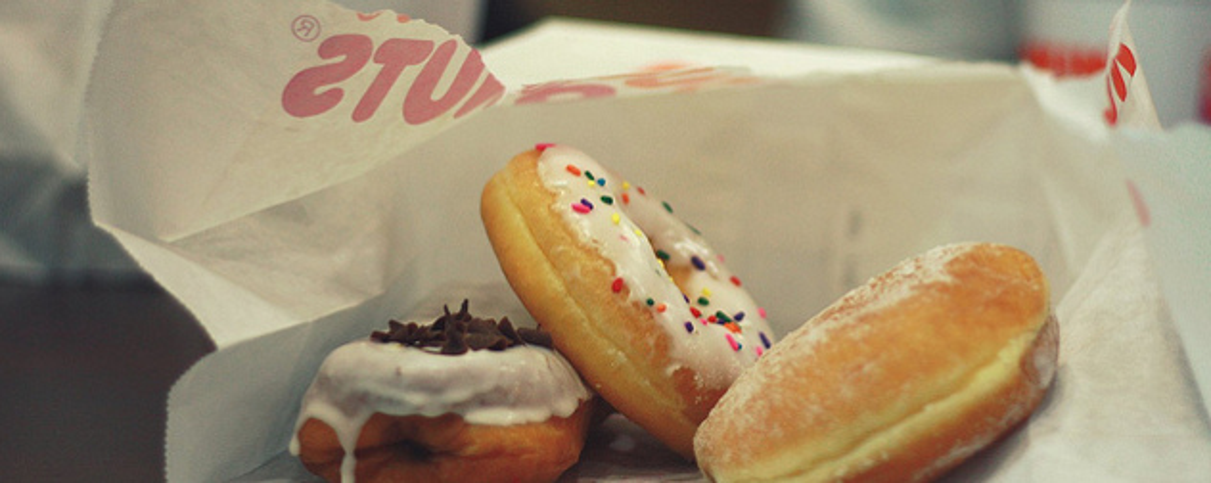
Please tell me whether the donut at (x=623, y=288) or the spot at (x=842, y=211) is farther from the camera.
spot at (x=842, y=211)
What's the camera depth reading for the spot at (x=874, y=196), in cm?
54.3
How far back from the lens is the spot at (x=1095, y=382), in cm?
33.1
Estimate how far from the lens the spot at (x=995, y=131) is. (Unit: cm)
52.6
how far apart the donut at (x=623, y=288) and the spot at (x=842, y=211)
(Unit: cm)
19.0
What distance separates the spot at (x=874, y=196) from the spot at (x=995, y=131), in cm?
5.0
